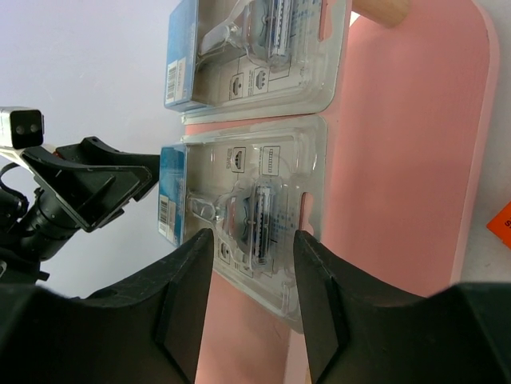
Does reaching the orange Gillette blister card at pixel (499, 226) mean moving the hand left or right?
It's right for the orange Gillette blister card at pixel (499, 226).
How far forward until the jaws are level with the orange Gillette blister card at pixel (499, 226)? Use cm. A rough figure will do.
4 centimetres or so.
